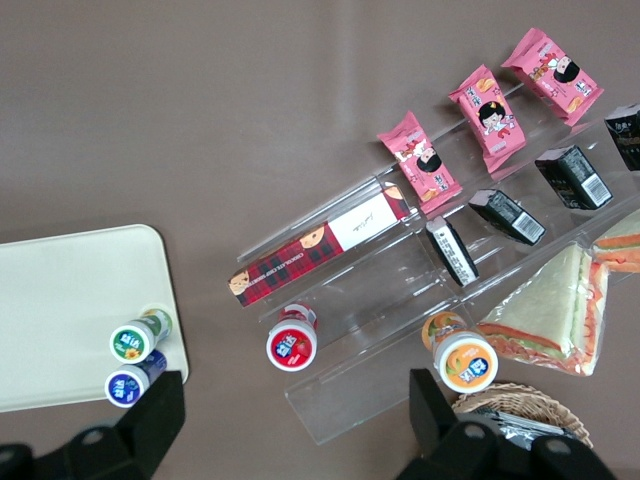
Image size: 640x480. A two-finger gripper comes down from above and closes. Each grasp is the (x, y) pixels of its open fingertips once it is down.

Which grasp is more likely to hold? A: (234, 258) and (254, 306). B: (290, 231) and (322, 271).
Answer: B

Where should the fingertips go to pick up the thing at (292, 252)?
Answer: [[304, 220], [331, 265]]

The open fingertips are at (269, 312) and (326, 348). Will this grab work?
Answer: Yes

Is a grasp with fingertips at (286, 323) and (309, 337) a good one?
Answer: No

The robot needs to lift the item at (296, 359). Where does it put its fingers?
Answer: [[262, 328], [325, 345]]

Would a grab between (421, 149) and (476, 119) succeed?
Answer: No

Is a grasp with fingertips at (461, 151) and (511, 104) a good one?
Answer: Yes

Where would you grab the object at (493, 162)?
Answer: [[457, 139], [512, 109]]

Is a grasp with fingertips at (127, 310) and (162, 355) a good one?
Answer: Yes

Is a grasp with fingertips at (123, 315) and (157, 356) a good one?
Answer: Yes

